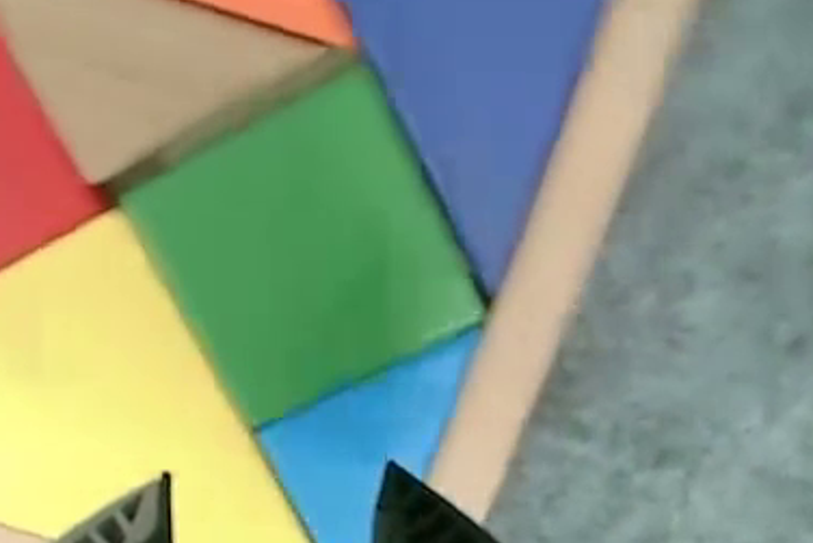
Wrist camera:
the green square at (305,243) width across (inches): 1.4
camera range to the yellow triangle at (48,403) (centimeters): 13.3
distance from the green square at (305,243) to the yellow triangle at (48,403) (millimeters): 41
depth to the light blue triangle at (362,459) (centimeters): 13.5
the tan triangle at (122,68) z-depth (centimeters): 11.8
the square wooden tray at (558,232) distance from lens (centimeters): 12.0
